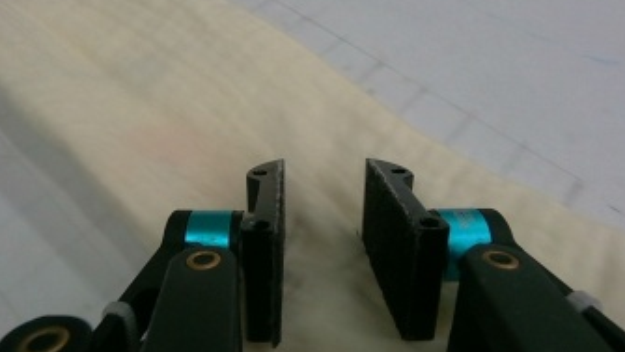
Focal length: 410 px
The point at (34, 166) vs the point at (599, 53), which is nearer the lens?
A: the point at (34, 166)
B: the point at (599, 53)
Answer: A
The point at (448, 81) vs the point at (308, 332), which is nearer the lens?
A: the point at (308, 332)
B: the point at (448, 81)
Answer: A
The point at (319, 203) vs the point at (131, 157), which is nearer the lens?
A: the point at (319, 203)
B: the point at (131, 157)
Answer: A
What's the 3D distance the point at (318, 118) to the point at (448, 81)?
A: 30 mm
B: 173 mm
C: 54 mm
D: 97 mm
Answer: C
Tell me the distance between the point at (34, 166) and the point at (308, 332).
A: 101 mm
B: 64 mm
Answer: A
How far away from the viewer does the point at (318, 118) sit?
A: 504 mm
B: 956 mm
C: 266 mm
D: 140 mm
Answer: D
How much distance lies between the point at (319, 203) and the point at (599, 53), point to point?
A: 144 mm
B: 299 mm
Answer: A
